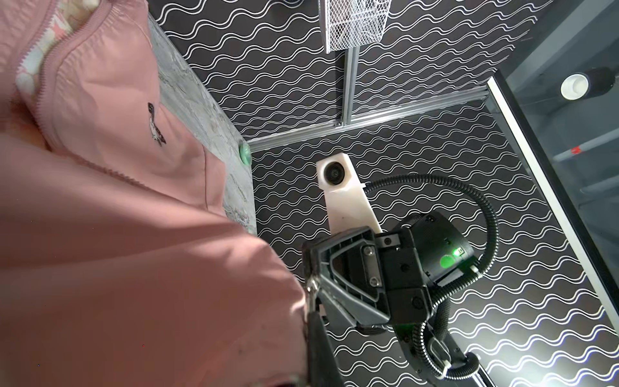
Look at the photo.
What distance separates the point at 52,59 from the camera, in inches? 7.0
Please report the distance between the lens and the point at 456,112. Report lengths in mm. 821
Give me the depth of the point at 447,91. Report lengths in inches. 31.0
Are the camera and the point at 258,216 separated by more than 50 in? no
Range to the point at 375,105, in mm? 786
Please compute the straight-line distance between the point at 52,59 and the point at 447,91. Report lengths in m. 0.984
